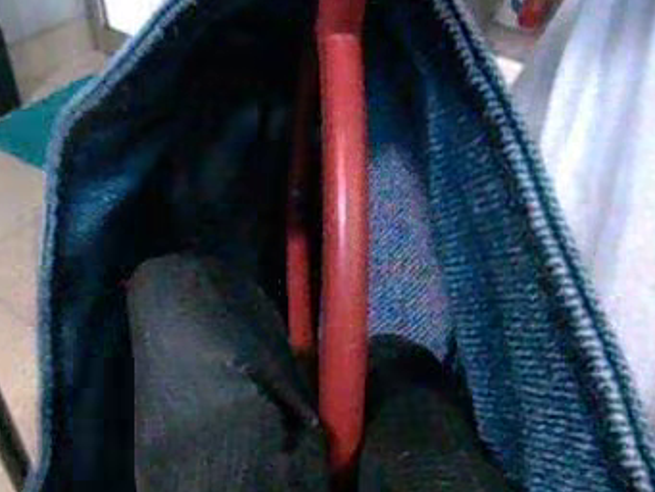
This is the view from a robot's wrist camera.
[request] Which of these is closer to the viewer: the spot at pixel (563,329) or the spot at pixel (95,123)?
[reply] the spot at pixel (563,329)
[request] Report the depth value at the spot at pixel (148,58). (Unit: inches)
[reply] 4.1 inches
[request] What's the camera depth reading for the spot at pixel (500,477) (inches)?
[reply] 2.6 inches
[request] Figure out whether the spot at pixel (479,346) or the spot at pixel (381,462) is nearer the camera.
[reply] the spot at pixel (381,462)
